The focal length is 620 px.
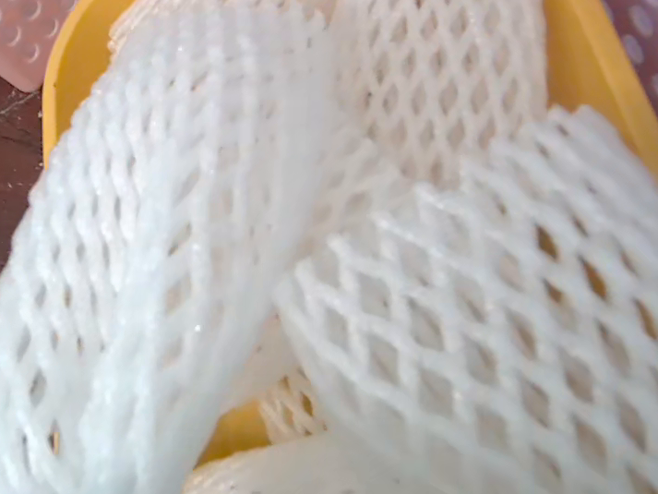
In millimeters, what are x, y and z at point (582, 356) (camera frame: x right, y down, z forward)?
(37, 16, 114)

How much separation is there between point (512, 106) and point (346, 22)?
1.83 inches

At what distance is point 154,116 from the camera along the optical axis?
13.1 centimetres

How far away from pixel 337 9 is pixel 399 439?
11.7 cm

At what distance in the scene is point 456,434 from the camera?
0.113 m

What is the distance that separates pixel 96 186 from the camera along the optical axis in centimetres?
12.7

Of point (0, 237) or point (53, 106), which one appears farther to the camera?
point (0, 237)

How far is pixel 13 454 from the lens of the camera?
0.103 metres

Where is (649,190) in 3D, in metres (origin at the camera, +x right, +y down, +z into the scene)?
(0.050, -0.009, 0.123)

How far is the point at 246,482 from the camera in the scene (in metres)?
0.163

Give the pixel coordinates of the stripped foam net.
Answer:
[140,233]

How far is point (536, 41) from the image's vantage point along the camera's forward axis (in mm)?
173

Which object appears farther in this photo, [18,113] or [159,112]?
[18,113]

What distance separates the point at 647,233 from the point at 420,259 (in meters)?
0.035

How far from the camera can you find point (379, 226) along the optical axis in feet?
0.398

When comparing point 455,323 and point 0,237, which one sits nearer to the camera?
point 455,323

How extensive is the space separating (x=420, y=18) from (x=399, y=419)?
0.098 m

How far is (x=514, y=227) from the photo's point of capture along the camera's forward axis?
0.393ft
